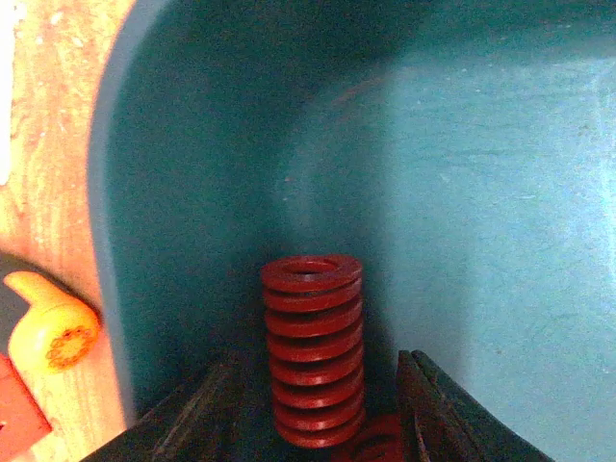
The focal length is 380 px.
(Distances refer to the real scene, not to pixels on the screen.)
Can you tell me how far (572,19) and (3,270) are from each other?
9.12 inches

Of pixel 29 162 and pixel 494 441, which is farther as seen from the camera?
pixel 29 162

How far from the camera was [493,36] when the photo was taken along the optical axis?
0.088 m

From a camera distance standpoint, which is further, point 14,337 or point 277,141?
point 14,337

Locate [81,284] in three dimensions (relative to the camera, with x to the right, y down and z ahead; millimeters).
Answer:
(-117, 24, 186)

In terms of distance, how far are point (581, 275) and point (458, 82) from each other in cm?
6.0

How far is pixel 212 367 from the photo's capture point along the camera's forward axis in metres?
0.080

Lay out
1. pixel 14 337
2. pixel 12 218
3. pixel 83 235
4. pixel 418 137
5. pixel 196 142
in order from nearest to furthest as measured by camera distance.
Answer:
1. pixel 196 142
2. pixel 418 137
3. pixel 14 337
4. pixel 83 235
5. pixel 12 218

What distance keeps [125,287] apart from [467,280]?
8.9cm

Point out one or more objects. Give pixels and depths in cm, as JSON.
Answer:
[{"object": "large red spring", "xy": [312, 346], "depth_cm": 10.2}, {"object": "teal tray", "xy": [500, 193], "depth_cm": 10.0}]

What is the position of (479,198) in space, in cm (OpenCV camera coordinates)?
(4.5, -1.0, 10.2)

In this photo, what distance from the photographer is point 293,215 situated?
0.122 meters

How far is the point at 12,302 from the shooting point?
160 mm

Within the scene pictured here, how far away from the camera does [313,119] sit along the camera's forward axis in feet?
0.368

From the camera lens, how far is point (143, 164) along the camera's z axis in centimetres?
7.5

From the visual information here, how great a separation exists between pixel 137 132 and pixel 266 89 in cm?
3.5

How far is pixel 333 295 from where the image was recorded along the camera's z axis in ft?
0.327

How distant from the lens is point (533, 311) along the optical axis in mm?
103
